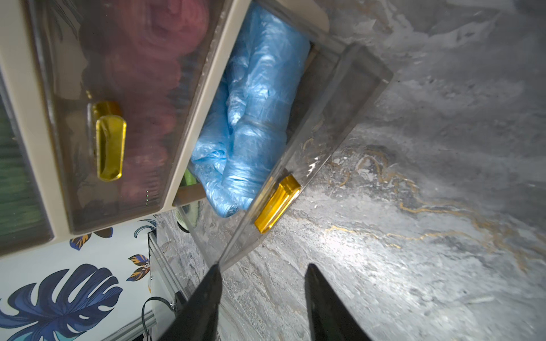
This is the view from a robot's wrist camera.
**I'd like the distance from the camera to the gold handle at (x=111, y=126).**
9.8 centimetres.

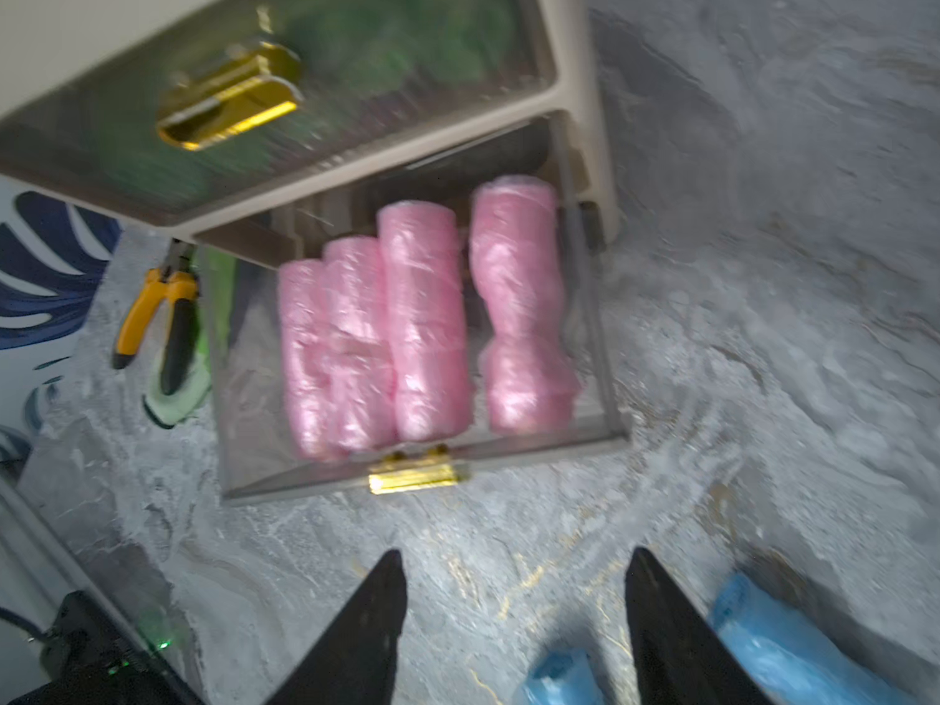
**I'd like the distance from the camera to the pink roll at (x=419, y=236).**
19.4 centimetres.

